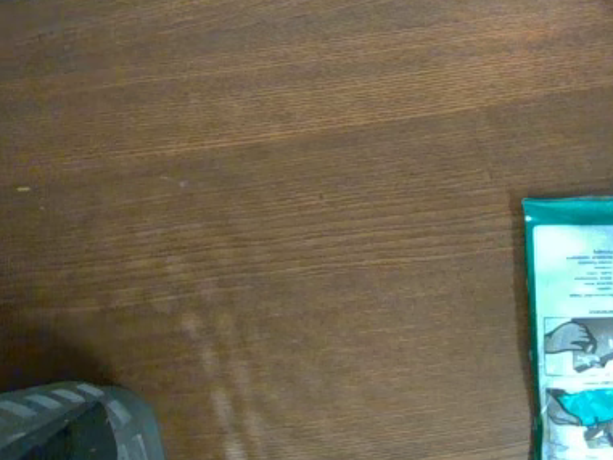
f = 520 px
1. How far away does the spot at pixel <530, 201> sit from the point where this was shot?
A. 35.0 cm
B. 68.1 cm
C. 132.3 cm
A.
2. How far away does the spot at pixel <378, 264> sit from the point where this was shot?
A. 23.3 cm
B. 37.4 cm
B.
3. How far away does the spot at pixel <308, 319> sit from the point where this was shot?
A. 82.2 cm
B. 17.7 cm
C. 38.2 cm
C.
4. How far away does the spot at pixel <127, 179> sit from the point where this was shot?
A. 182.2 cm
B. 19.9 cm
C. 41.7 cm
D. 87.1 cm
C.
